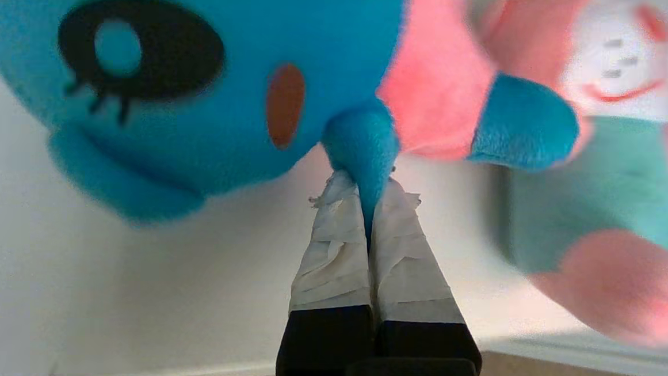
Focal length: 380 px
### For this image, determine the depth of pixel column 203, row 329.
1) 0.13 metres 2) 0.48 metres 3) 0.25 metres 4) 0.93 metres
1

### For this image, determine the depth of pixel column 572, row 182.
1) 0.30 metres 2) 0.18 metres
2

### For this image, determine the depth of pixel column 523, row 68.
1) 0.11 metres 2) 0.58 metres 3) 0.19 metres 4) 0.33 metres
3

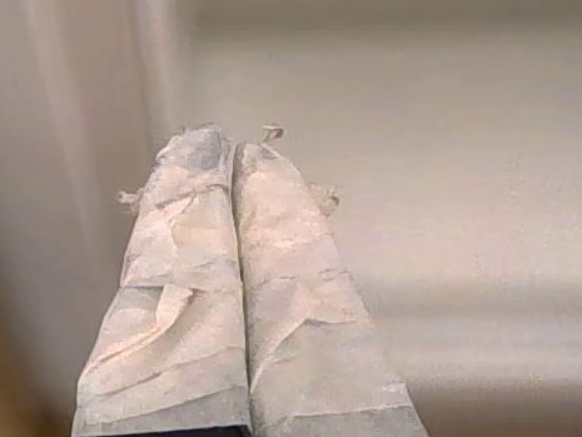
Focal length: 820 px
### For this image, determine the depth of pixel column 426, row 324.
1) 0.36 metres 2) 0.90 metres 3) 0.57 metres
2

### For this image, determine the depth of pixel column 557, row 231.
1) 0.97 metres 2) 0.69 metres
1

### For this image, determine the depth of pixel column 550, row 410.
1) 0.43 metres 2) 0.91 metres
2

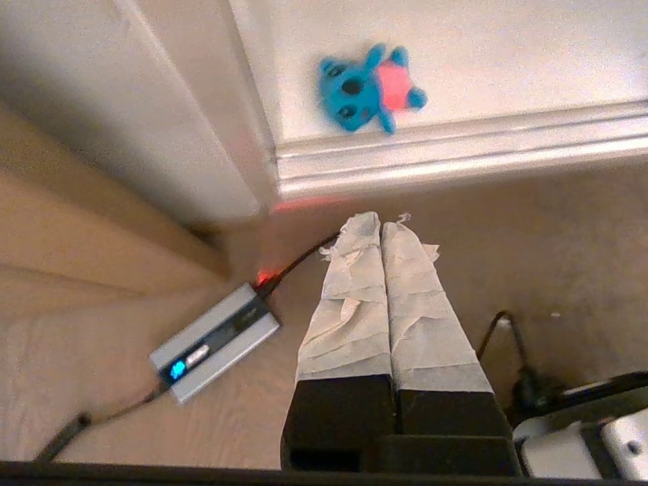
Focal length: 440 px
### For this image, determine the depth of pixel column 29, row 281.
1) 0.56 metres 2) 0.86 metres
1

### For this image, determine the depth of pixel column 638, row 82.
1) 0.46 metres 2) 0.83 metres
2

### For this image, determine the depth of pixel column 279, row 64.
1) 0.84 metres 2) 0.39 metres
1

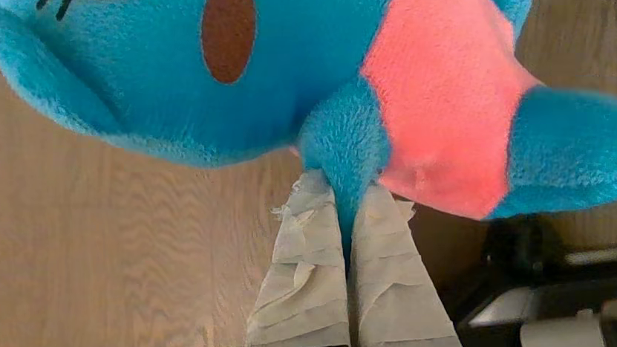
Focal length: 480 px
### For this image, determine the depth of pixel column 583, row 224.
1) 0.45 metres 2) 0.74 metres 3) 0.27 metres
2

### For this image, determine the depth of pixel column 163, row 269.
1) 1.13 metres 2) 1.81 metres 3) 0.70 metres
3

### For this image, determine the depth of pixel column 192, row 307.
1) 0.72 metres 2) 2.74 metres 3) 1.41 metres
1

